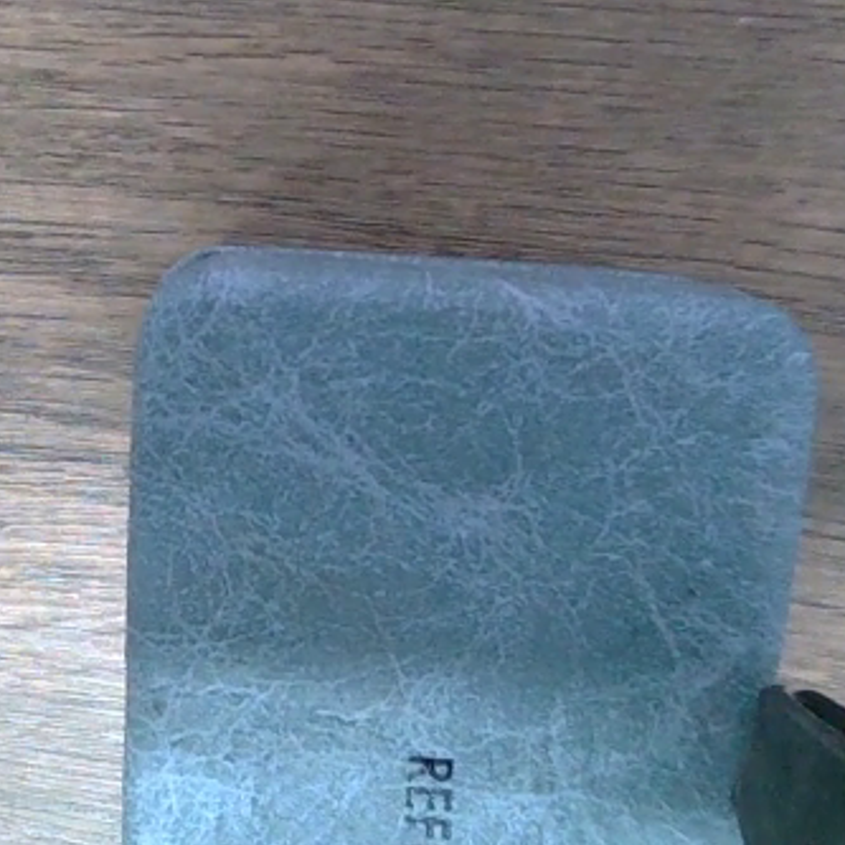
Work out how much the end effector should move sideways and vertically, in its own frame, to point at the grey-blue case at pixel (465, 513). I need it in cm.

right: 1.4, then up: 2.1

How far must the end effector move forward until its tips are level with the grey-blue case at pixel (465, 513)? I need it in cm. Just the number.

0.9

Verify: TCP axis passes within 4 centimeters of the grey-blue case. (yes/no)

Yes.

